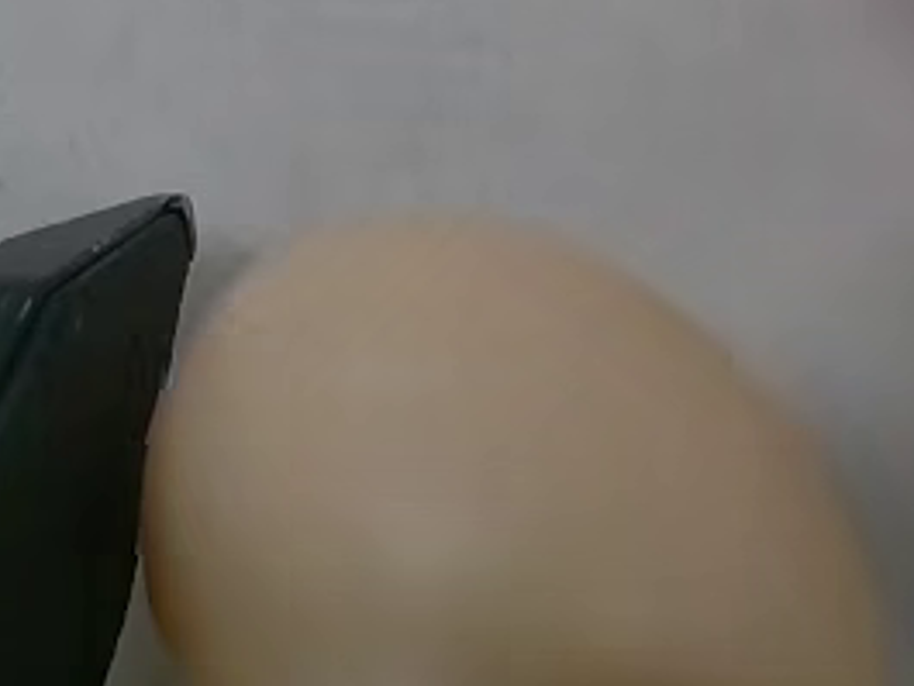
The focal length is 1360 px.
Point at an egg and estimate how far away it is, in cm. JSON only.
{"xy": [515, 608], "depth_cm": 7.2}
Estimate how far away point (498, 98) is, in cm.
12.2
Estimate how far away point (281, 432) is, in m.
0.08
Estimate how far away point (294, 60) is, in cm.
12.2
